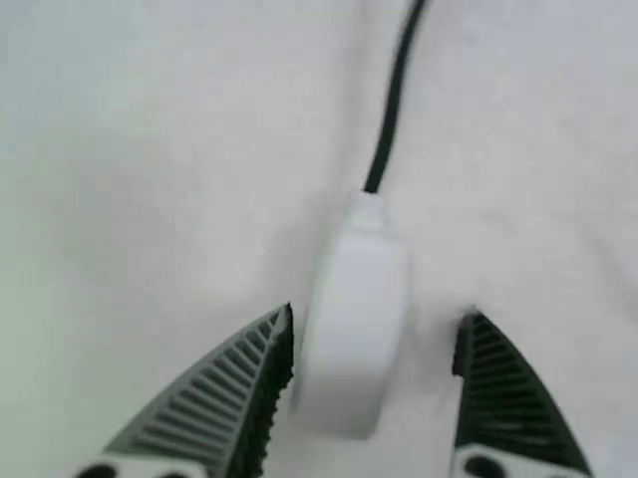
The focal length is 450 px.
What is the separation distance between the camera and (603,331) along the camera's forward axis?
115 mm

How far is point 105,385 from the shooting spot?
15.0cm

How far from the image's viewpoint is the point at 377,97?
109 mm

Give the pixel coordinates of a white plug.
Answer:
(352, 339)

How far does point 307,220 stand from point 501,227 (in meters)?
0.05

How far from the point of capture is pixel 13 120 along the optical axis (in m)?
0.13

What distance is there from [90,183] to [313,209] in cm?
6.5

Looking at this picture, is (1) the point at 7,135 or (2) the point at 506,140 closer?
(2) the point at 506,140

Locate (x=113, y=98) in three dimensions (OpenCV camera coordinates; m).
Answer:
(-0.055, -0.038, 0.120)

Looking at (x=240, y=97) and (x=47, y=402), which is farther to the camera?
(x=47, y=402)

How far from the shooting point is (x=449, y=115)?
107mm

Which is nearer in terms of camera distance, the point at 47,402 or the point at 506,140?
the point at 506,140

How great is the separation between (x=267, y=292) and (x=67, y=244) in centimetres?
6.3

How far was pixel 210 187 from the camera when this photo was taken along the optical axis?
0.402 ft

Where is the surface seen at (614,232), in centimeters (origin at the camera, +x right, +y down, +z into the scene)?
(7.0, -0.2, 10.8)

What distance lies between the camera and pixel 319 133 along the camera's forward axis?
0.372 feet

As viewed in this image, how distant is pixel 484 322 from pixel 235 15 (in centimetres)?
9.7

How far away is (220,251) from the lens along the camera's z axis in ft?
0.42
